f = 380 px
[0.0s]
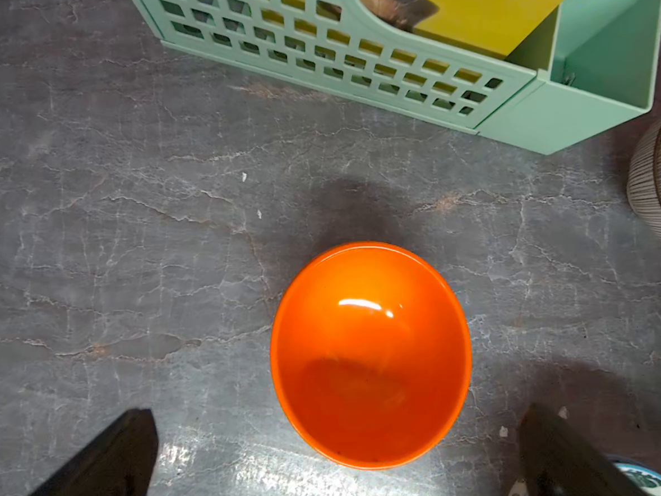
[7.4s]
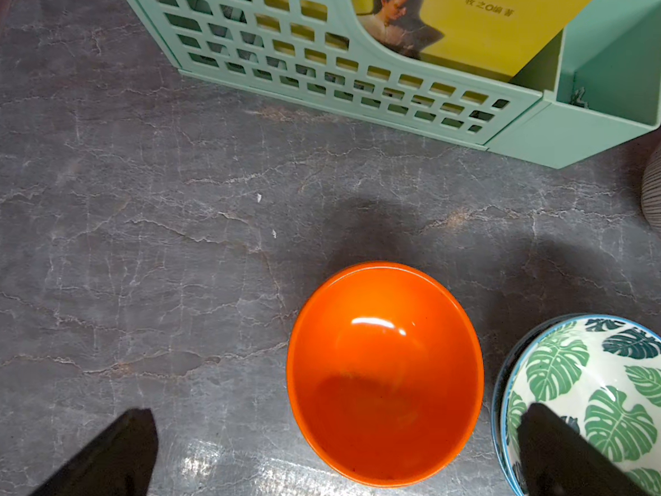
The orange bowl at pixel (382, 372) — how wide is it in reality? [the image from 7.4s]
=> 4.4 inches
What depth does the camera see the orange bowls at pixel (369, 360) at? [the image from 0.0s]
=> 9.8 inches
